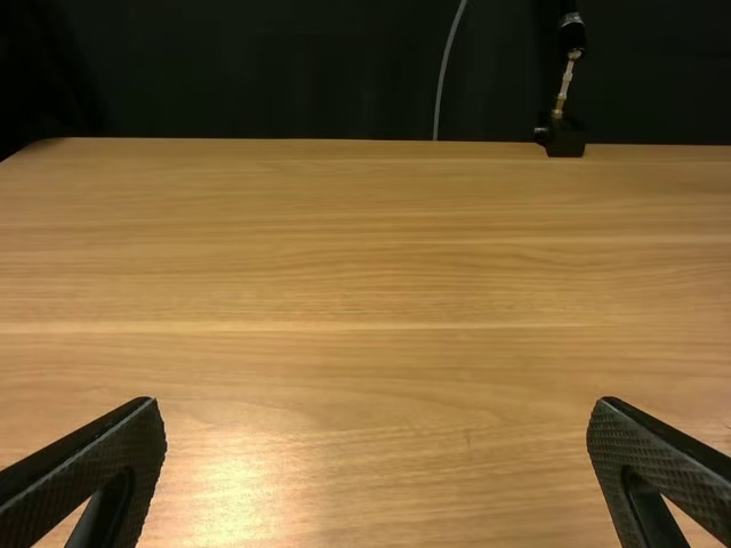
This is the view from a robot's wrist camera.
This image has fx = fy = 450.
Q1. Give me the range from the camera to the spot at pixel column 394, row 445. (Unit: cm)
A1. 24.3 centimetres.

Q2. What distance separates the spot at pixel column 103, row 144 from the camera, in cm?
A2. 56.4 centimetres.

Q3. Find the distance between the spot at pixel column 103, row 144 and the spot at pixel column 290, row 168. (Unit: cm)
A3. 25.5 centimetres.

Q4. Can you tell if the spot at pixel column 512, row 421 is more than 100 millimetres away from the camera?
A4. Yes.

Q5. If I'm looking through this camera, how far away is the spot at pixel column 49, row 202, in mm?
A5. 444 millimetres.

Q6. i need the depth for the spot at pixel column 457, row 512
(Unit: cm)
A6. 21.5 centimetres.

